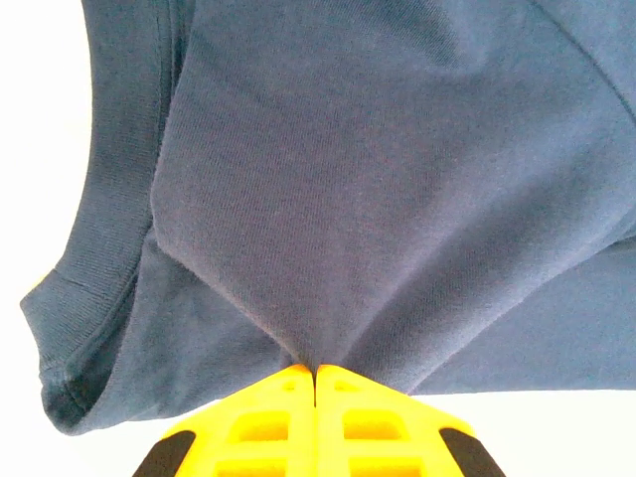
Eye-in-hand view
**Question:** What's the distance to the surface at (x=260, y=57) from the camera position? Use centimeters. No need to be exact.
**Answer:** 12 cm.

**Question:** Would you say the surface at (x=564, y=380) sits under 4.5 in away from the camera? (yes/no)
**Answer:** No.

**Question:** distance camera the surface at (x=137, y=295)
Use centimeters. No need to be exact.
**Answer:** 13 cm.

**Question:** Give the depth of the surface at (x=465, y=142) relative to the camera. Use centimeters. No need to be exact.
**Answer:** 15 cm.

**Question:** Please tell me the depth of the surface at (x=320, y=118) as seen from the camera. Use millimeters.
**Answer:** 136 mm.

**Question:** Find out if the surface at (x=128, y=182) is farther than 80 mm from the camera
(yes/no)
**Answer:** Yes.

